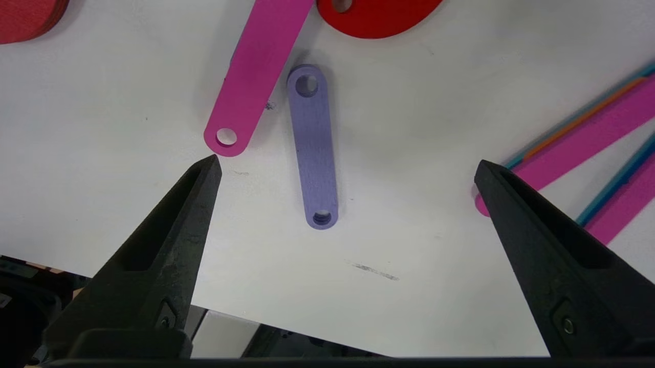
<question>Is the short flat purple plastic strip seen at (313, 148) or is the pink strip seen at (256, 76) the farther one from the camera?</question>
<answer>The short flat purple plastic strip</answer>
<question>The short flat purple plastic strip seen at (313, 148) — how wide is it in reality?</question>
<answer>0.7 inches</answer>
